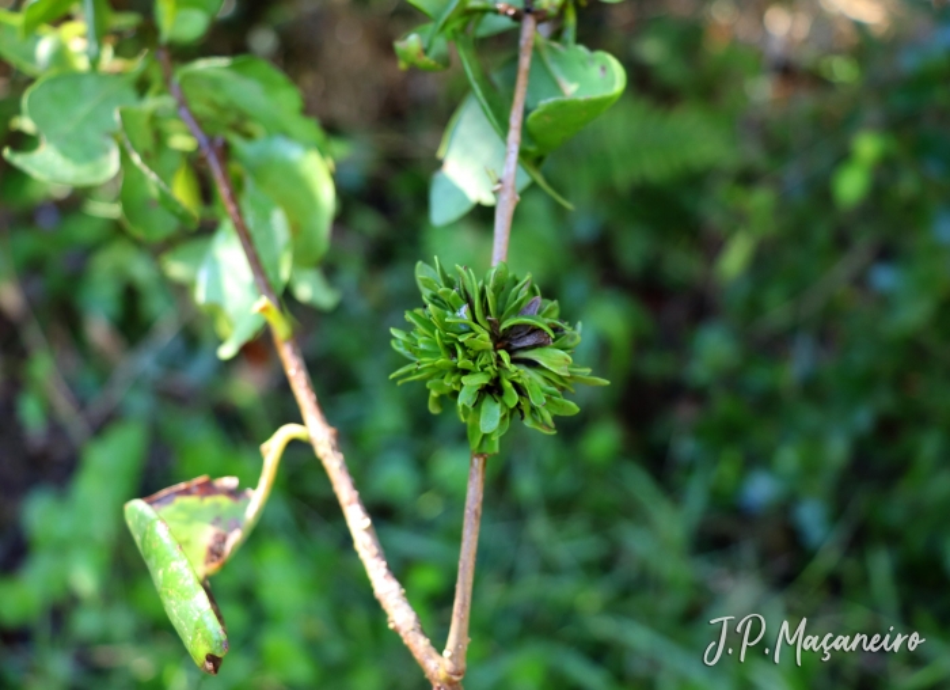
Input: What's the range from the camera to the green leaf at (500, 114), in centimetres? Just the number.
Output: 23.6
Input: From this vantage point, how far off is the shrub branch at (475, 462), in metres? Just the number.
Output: 0.199
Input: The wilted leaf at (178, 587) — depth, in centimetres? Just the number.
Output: 19.9
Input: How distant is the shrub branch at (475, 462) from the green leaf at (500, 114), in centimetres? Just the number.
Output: 7.4
